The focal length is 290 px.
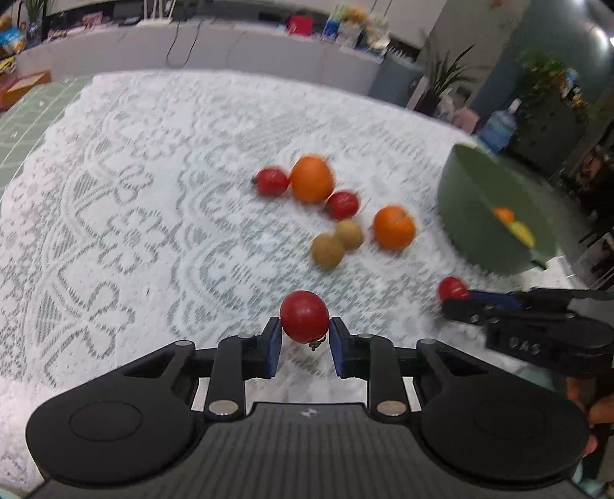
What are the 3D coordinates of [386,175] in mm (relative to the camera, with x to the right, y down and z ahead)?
(106, -109, 368)

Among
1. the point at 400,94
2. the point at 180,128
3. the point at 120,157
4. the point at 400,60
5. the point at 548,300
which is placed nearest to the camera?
the point at 548,300

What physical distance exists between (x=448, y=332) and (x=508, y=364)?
0.089 m

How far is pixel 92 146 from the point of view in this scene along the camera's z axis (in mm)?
249

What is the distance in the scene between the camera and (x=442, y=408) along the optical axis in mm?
56

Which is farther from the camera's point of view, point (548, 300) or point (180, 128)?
point (180, 128)

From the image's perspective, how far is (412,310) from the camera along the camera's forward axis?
0.806 feet

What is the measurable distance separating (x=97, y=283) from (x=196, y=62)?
5.375 ft

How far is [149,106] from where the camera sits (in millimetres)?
323

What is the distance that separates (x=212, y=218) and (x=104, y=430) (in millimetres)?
215

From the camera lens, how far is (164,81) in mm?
379

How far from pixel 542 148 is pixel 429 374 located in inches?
137.96

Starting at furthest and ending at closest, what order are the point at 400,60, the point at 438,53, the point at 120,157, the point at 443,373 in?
the point at 438,53 > the point at 400,60 > the point at 120,157 > the point at 443,373

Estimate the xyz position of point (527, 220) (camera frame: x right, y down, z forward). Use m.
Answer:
(0.337, -0.056, 0.344)

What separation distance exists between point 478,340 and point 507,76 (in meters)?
2.834

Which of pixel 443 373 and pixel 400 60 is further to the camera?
pixel 400 60

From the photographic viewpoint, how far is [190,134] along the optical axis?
0.304 meters

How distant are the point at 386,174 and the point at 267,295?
9.88 inches

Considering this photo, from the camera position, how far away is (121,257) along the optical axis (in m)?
0.192

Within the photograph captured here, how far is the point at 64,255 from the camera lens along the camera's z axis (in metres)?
0.173

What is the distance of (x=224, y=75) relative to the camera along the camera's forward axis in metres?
0.440

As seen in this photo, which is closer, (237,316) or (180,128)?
(237,316)

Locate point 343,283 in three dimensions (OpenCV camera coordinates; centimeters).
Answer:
(3.0, 2.3, 24.1)
